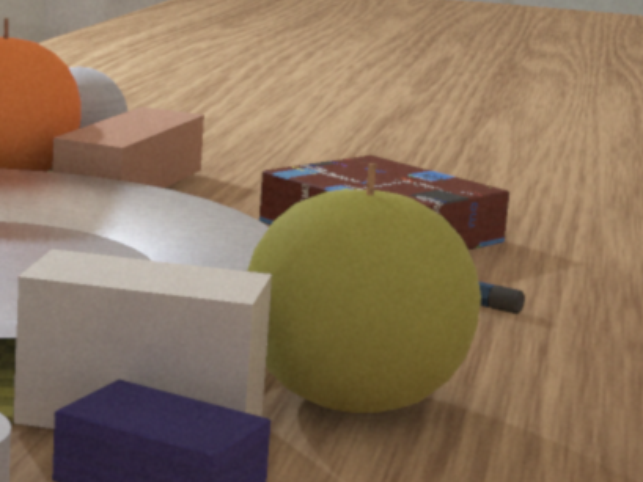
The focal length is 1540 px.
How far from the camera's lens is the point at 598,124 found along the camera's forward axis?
1081 millimetres

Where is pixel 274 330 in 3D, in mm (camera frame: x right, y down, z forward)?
(-15, 28, 488)

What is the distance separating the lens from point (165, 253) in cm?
64.9

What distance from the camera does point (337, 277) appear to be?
0.477 meters

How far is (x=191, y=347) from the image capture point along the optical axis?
459 mm

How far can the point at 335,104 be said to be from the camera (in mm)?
1086

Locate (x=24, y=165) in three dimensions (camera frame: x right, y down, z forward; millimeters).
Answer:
(-147, -37, 754)

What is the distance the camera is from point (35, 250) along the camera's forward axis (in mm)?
646

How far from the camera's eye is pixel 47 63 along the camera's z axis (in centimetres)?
75.6

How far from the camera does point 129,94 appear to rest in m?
1.064

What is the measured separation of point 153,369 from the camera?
0.462 metres

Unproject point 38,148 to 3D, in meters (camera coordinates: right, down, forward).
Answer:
(-0.139, -0.046, 0.751)
